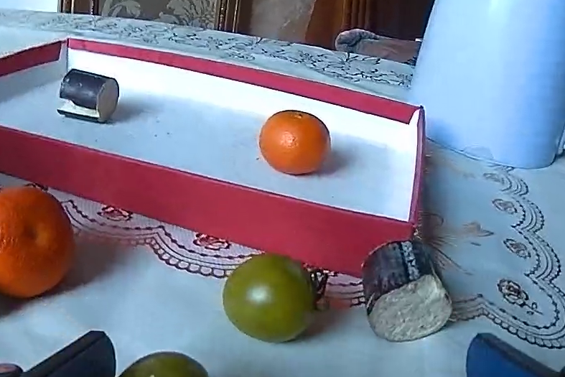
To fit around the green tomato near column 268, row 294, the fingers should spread 0.03 m.
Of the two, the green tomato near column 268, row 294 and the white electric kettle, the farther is the white electric kettle.
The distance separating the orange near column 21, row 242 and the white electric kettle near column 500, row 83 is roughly 0.37 m.
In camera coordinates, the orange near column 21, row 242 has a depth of 0.18 m.
